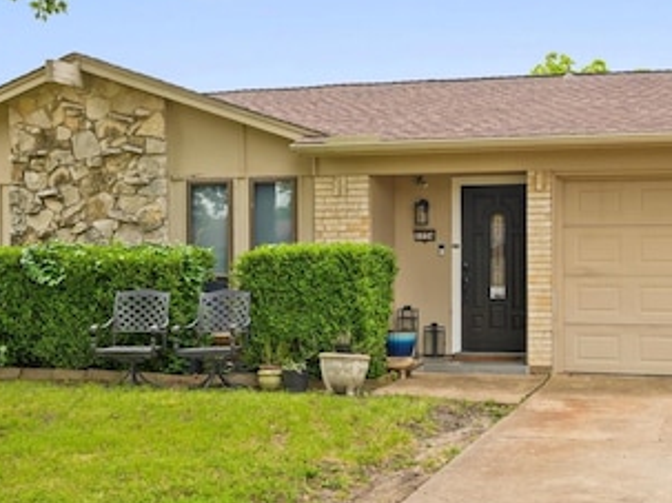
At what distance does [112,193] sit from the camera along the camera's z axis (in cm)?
1202

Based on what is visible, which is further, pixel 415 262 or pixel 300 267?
pixel 415 262

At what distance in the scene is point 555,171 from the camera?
1058cm

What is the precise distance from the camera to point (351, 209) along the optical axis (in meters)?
11.1

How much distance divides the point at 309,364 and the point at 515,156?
333 centimetres

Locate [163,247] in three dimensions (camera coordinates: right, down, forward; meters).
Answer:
(-1.84, -0.04, 10.48)

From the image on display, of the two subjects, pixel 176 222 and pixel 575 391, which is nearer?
pixel 575 391

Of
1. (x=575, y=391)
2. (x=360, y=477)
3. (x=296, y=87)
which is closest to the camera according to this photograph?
(x=360, y=477)

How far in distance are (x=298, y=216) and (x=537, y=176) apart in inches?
113

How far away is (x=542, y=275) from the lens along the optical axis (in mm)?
10492

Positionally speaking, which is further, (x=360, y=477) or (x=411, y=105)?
(x=411, y=105)

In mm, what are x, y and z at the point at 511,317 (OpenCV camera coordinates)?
(2182, 826, 11634)

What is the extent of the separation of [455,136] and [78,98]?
4.78 m

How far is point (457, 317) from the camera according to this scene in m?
11.8

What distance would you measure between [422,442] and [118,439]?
2.17 meters

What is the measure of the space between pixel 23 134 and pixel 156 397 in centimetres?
517

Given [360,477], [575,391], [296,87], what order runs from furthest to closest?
1. [296,87]
2. [575,391]
3. [360,477]

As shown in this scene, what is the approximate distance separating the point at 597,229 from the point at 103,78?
6.24 meters

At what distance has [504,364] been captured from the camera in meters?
10.9

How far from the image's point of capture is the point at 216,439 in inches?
261

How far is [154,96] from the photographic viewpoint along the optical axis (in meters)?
11.9

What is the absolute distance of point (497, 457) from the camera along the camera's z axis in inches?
244

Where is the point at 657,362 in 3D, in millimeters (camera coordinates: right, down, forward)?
(3644, 1251, 10418)
